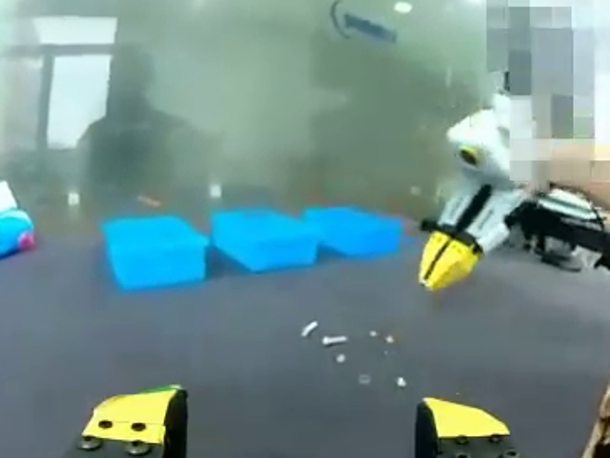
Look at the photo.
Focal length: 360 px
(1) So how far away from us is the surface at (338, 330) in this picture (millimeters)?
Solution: 333 millimeters
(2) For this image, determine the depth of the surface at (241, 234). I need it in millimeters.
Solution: 487 millimeters
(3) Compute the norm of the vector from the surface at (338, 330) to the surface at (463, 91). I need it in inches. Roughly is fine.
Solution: 44 inches
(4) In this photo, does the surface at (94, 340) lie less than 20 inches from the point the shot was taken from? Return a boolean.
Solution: true
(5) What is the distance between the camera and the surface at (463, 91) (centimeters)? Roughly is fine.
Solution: 111 centimeters
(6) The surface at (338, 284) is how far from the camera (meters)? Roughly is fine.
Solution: 0.45 meters
